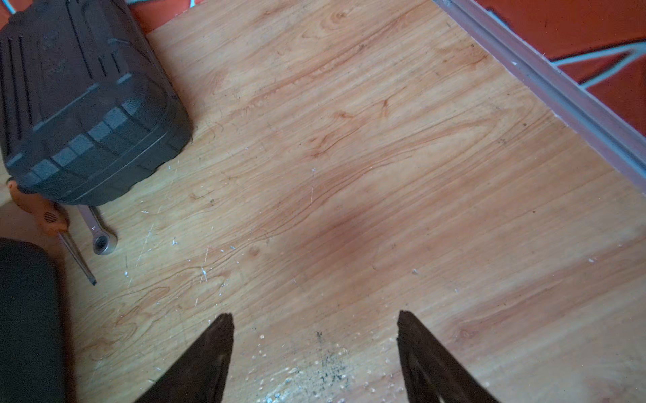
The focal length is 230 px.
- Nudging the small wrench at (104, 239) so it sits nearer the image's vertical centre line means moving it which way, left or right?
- right
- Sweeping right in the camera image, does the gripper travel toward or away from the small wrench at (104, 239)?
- away from
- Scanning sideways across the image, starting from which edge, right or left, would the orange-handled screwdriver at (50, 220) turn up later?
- right
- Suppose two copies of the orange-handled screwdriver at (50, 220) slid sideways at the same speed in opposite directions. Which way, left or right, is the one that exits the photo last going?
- right
